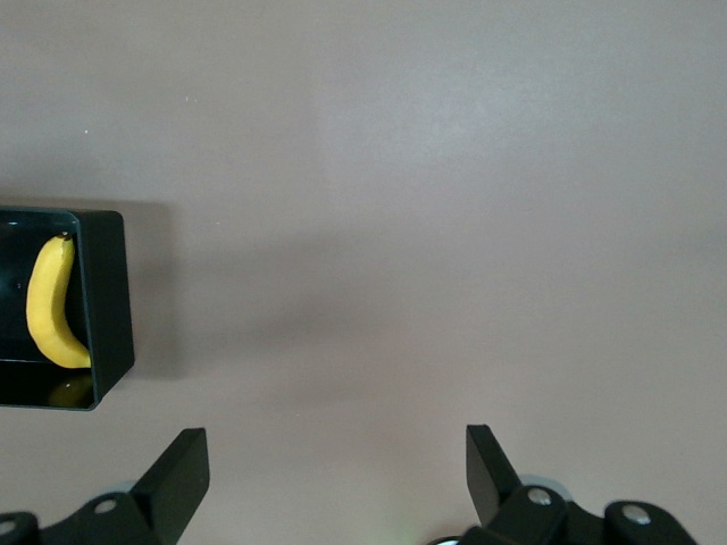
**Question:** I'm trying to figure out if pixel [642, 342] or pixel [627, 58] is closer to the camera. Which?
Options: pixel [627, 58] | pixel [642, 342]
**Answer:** pixel [627, 58]

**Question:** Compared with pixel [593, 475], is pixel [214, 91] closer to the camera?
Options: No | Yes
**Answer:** Yes

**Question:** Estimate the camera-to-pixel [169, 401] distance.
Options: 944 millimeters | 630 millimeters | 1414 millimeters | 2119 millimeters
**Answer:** 630 millimeters

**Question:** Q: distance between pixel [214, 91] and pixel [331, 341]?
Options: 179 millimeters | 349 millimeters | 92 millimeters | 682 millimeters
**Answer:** 349 millimeters

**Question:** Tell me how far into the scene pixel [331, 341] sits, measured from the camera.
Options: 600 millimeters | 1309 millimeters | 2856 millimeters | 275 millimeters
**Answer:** 600 millimeters

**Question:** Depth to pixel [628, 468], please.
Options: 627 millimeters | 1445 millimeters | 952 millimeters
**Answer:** 627 millimeters

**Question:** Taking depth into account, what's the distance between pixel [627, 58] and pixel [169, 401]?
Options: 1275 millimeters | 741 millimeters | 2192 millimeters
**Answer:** 741 millimeters

